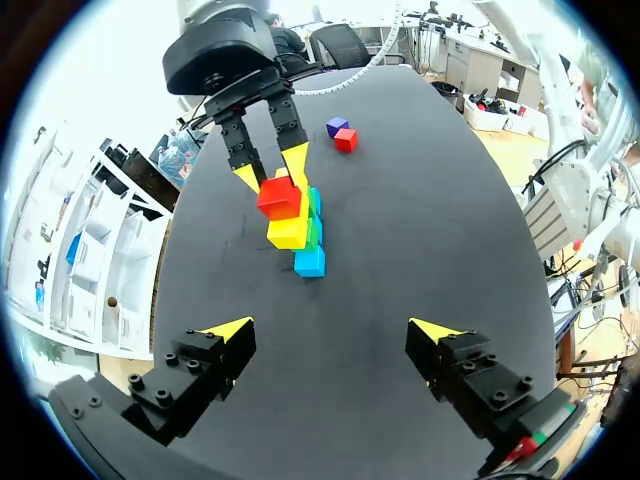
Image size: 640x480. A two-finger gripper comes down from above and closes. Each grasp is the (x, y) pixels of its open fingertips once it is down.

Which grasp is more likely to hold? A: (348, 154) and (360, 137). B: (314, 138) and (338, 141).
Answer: A

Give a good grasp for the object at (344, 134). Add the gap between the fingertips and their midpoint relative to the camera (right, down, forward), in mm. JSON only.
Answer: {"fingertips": [[331, 145], [362, 141]], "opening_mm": 55, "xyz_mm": [31, -182, 348]}

